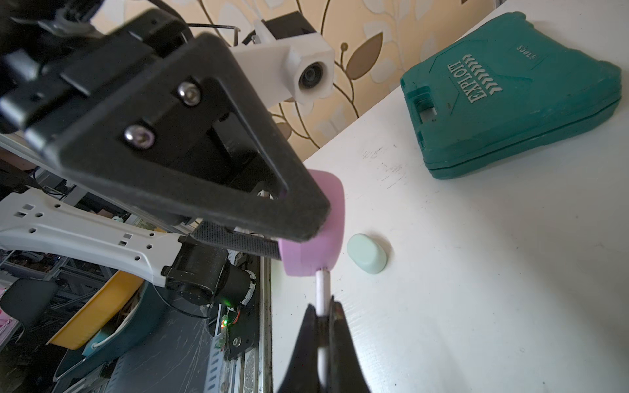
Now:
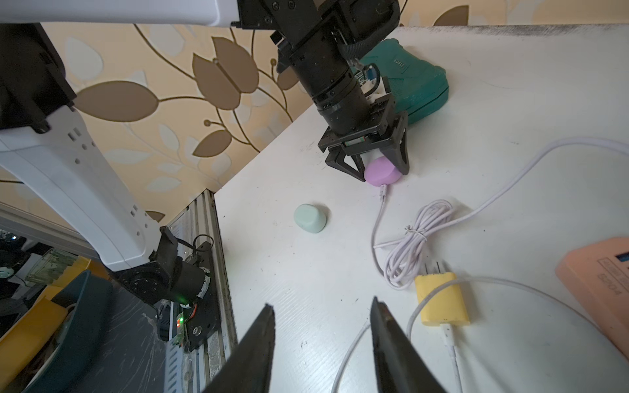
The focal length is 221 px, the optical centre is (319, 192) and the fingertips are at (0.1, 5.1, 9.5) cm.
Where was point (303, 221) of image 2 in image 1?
[358, 258]
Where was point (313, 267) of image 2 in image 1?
[363, 320]
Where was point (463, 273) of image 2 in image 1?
out of view
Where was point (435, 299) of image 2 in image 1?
out of view
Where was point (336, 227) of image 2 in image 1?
[397, 273]
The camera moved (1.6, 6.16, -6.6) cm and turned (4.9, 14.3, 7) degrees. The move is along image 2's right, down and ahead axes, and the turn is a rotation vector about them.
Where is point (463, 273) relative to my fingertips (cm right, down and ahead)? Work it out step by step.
In image 1: out of view, so can't triangulate
Depth by eye: about 23.8 cm
Right of the camera: about 15.5 cm
Down from the camera: about 8.1 cm
From the fingertips = (right, down, depth) - fingertips = (15.5, 8.1, 23.8) - (0.1, 5.1, 9.5) = (15.4, 3.0, 14.3) cm
Would the fingertips close on that exact spot? no
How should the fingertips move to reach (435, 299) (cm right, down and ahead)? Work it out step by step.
In image 1: out of view, so can't triangulate
Depth by eye: about 22.1 cm
Right of the camera: about 11.6 cm
Down from the camera: about 10.0 cm
From the fingertips = (right, down, depth) - fingertips = (11.6, 10.0, 22.1) - (0.1, 5.1, 9.5) = (11.5, 4.9, 12.6) cm
Would the fingertips close on that exact spot? no
